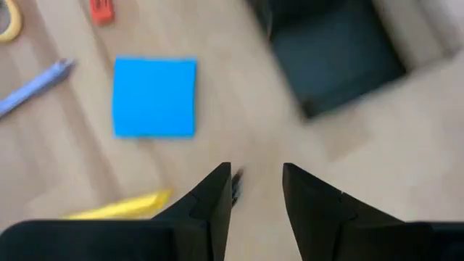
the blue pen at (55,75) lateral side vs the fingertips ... left
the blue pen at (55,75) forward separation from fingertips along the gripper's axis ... 5.3 in
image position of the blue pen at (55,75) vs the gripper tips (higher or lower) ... higher
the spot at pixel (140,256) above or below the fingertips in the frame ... below
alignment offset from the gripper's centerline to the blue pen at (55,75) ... left: 7.3 in, up: 1.1 in
